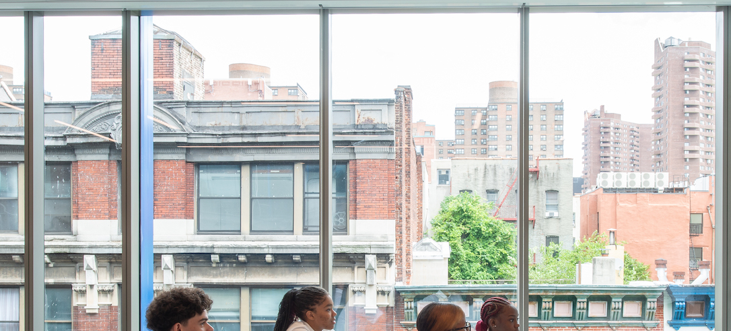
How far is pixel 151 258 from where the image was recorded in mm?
4685

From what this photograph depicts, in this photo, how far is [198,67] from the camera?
4735mm

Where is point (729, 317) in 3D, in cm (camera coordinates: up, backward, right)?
(-107, -402, 257)

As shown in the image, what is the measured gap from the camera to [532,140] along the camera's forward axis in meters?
4.28

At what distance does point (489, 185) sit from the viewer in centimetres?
432

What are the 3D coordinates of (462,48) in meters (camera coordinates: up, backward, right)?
(0.85, -4.47, 0.72)

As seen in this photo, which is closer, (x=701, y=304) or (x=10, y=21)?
(x=701, y=304)

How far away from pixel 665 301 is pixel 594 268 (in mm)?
558

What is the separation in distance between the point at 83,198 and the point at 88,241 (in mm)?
320

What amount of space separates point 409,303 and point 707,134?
2.48 metres

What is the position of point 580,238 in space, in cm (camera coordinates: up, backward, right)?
(-52, -421, 155)

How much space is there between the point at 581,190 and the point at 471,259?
94 cm

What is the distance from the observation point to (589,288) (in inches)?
166

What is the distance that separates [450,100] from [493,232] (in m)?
1.01

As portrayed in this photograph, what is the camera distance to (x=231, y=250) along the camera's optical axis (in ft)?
15.4

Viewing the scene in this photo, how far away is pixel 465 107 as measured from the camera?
440cm

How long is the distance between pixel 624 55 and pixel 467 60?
44.7 inches

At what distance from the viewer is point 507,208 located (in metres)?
4.29

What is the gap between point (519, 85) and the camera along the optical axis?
4.32 meters
